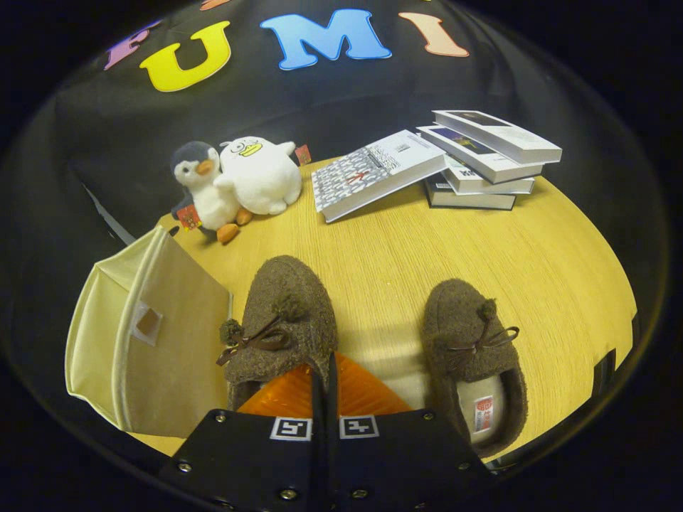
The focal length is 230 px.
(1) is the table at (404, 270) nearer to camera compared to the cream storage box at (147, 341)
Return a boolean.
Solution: False
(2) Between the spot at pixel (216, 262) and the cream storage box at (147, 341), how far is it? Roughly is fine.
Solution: 28 cm
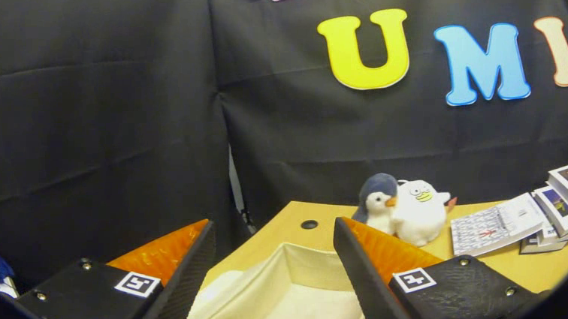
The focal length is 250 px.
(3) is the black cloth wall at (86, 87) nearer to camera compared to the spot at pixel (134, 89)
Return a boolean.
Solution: True
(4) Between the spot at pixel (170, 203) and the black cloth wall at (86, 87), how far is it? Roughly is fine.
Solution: 55 cm
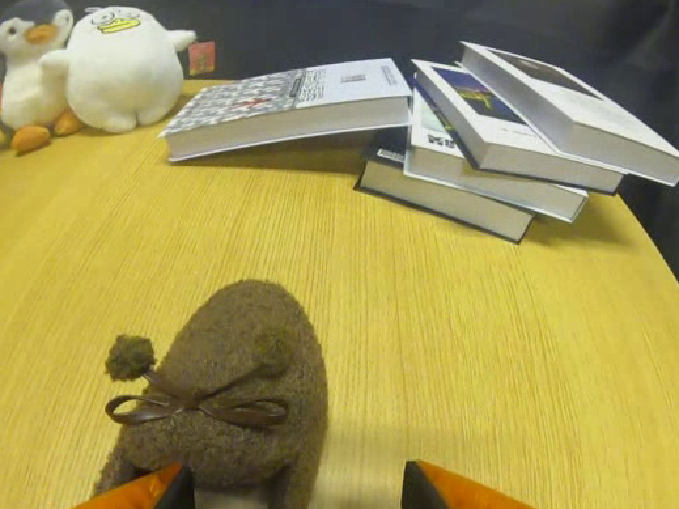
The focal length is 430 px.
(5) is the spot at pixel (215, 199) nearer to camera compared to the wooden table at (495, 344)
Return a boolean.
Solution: False
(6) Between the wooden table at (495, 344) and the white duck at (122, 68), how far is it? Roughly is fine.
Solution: 49 cm
